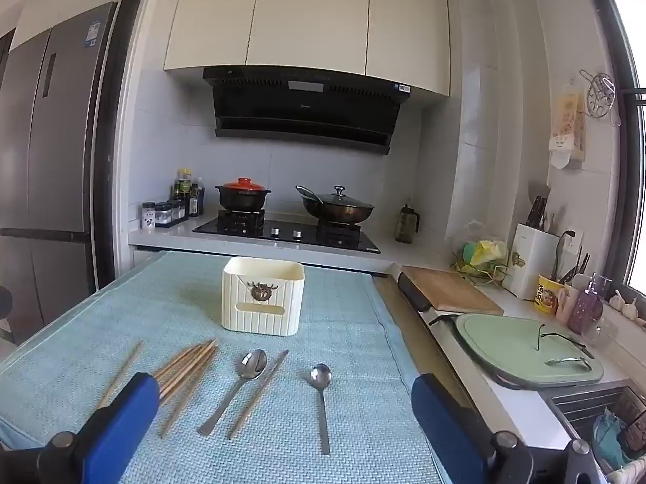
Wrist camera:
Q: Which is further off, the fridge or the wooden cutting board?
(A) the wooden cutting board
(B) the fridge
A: (B)
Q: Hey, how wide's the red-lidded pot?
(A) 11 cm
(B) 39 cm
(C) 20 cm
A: (C)
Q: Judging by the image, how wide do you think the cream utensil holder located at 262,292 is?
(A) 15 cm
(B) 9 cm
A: (A)
